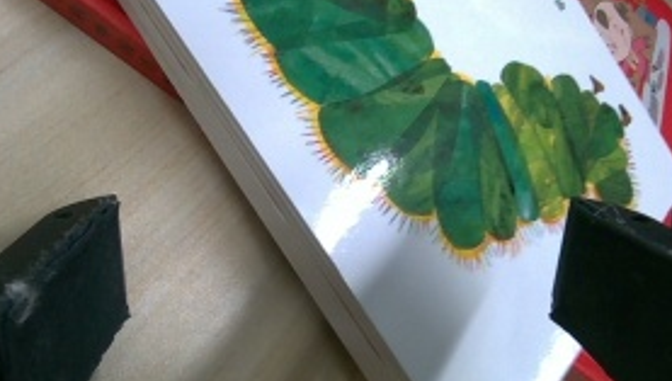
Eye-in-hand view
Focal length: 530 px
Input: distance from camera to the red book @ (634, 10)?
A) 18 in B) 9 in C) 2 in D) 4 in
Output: B)
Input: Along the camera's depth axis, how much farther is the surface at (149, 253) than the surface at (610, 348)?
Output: 1 in
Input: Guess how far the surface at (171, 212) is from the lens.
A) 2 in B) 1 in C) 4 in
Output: C)
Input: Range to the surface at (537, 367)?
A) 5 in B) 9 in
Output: A)
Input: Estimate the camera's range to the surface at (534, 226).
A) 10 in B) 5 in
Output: B)
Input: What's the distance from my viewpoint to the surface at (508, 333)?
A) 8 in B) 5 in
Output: B)
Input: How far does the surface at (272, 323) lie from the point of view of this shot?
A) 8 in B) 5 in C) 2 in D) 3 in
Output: B)
